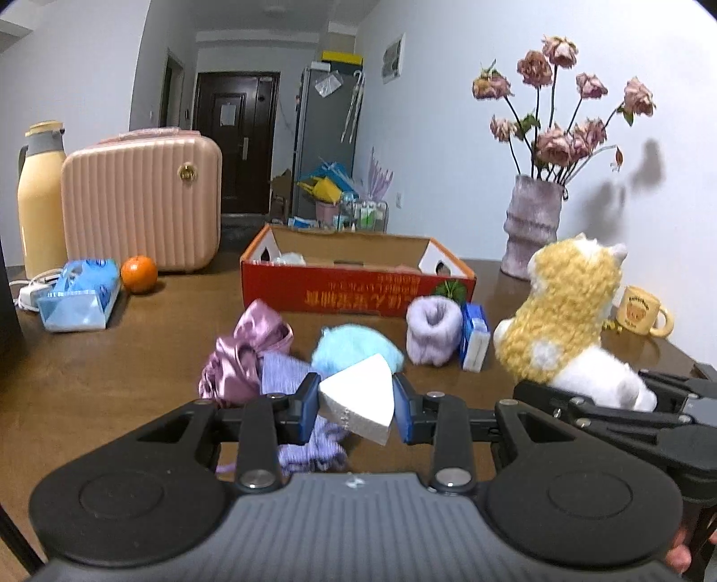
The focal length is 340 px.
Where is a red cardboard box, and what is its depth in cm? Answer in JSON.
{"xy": [374, 273], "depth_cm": 43.6}
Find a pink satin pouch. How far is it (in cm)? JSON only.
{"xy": [230, 380], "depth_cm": 25.8}
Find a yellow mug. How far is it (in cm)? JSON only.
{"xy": [638, 310], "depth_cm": 49.6}
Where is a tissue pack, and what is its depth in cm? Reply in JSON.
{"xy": [80, 301], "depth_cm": 31.5}
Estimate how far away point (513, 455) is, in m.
0.069
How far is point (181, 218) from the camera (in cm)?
48.5
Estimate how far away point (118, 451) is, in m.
0.057
